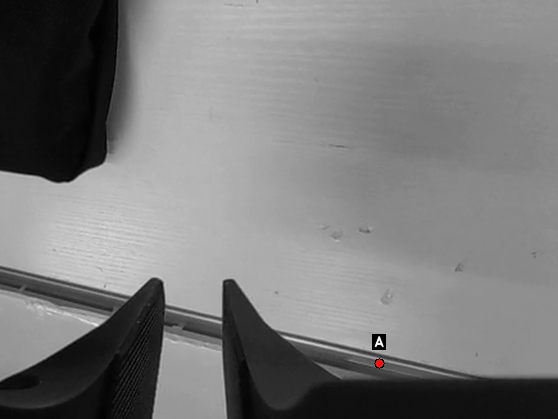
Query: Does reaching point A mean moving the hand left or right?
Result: right
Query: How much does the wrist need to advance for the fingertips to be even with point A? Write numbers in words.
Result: six centimetres
